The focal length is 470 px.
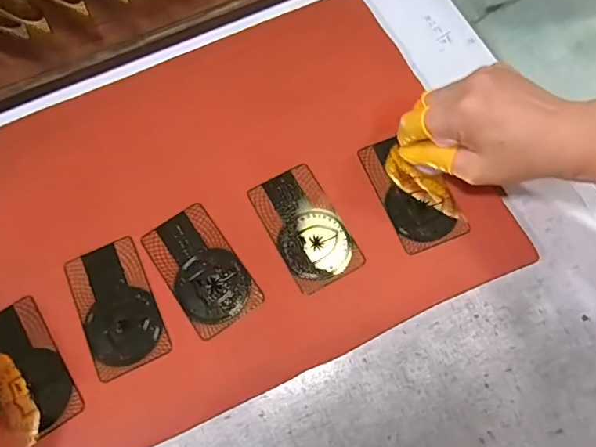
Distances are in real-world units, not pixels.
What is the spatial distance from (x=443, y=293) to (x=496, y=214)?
0.07 meters

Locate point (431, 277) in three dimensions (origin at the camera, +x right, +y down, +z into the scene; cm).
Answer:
(8.8, 3.6, 30.9)

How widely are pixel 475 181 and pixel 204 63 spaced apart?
239 mm

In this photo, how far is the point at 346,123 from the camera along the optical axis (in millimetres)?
352

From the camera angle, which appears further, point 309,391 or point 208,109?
point 208,109

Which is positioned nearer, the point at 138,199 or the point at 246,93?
the point at 138,199

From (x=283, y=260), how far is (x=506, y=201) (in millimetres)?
165

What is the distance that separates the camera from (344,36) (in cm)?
38.4

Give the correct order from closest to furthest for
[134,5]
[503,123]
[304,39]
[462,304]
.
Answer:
[503,123] < [462,304] < [134,5] < [304,39]

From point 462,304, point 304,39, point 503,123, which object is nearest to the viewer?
point 503,123

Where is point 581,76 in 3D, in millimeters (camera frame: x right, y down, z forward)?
(227, -118, 378)

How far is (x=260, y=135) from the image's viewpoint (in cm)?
35.2

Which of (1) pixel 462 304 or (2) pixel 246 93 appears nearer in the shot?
(1) pixel 462 304

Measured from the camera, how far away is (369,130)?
0.35m

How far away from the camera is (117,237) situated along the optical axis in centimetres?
32.1

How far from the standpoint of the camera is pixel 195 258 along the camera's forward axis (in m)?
0.32

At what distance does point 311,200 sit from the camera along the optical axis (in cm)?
32.9

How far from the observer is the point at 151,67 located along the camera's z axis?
399 millimetres

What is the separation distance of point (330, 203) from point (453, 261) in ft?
0.30

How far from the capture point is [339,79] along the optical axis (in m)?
0.37

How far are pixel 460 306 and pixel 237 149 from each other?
19.1cm

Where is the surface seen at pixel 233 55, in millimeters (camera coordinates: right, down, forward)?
(-54, -140, 393)

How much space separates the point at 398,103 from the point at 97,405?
292 mm
